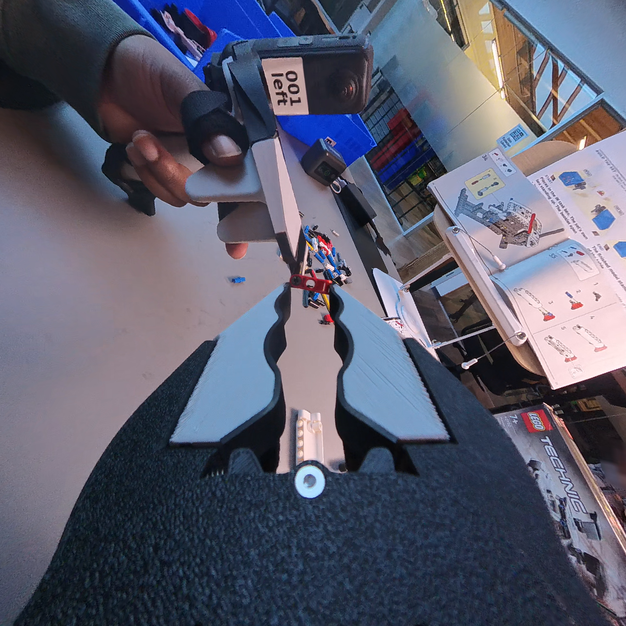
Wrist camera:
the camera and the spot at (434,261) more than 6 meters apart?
No.
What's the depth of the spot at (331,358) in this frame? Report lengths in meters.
Around 0.319 meters.
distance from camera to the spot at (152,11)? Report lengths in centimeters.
About 38.6 centimeters from the camera.
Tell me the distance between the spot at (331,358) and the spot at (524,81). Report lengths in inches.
approx 201.5 inches
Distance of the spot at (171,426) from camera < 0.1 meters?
Yes.
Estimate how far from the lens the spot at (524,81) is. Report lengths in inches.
Approximately 133.8 inches.
